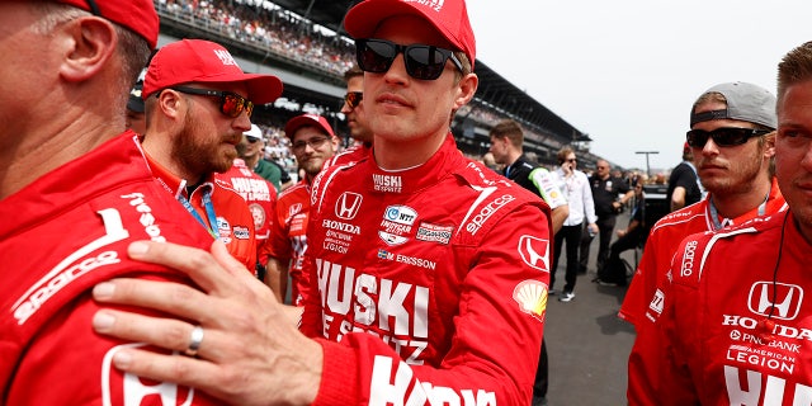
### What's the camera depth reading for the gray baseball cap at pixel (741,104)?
Close to 43.8 inches.

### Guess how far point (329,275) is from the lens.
It's roughly 32.9 inches from the lens.

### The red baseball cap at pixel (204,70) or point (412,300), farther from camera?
The red baseball cap at pixel (204,70) is the more distant one.

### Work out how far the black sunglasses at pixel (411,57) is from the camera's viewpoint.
The camera is 31.0 inches from the black sunglasses at pixel (411,57).

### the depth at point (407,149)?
It's about 32.4 inches away.

